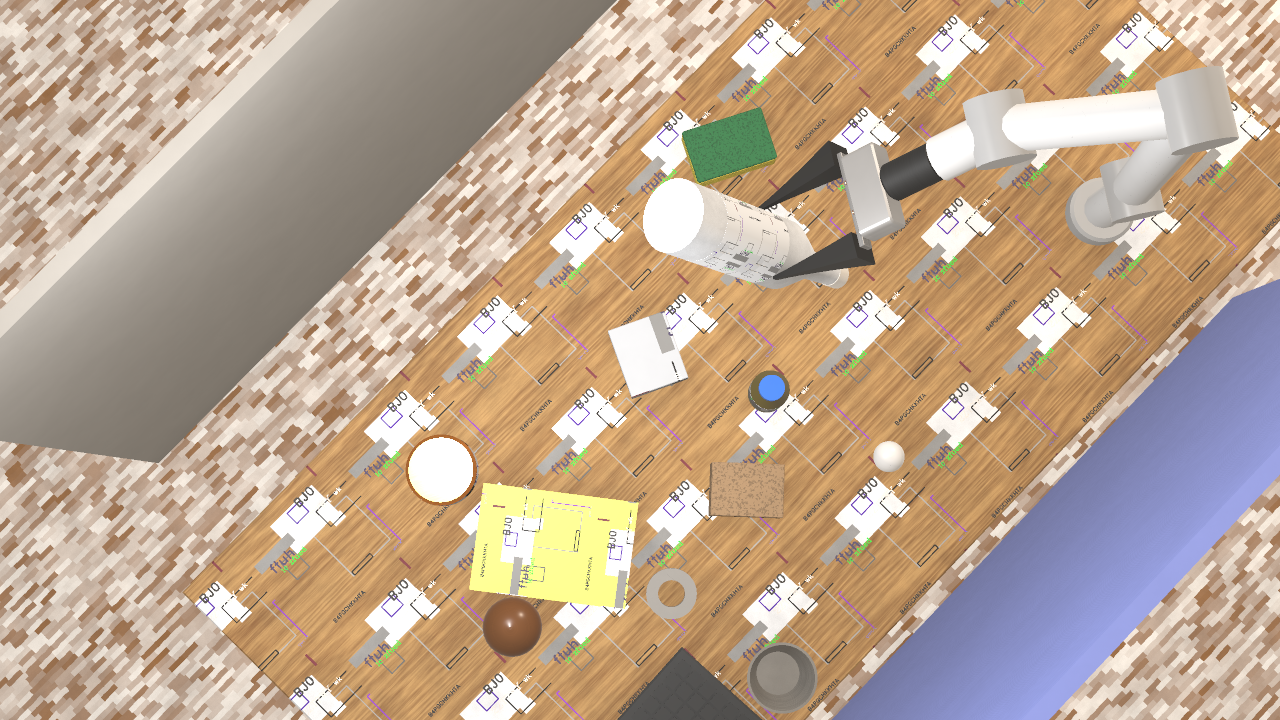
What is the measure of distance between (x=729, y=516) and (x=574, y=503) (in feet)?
0.61

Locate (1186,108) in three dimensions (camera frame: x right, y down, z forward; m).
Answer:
(0.482, -0.222, 1.718)

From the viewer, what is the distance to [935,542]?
2344mm

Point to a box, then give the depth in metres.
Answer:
[746, 490], 2.275 metres

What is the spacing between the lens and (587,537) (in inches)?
91.93

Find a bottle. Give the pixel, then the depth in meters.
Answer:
(768, 391), 2.259 meters

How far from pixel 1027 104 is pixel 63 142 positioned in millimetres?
1760

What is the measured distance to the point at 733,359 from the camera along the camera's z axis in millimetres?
2364

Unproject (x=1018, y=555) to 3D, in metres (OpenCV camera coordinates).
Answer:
(0.538, 0.278, 2.773)

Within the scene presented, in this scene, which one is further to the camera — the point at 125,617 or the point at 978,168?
the point at 125,617

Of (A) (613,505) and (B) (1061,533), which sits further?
(B) (1061,533)

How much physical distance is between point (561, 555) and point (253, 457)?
860mm

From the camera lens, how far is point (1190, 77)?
5.631 feet

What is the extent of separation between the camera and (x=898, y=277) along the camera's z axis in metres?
2.37

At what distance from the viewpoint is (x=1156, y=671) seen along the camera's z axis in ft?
9.81

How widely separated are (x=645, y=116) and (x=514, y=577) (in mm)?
992

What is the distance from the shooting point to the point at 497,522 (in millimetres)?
2337

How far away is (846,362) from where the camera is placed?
2363mm

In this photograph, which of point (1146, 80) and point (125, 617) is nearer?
point (1146, 80)
